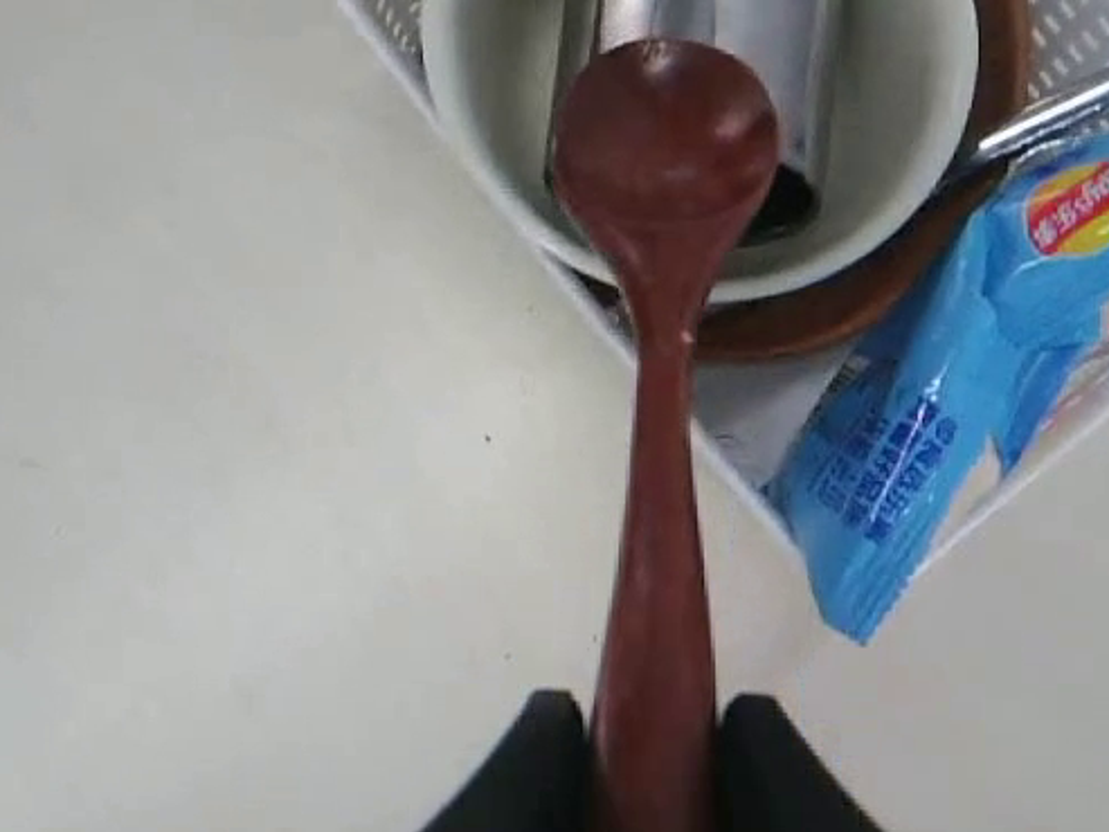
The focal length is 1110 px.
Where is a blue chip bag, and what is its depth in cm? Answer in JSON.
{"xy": [988, 342], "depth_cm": 22.6}
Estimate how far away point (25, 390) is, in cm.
33.9
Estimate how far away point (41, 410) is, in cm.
33.9
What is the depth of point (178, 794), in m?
0.337
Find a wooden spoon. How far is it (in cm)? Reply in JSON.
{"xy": [666, 140], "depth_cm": 14.7}
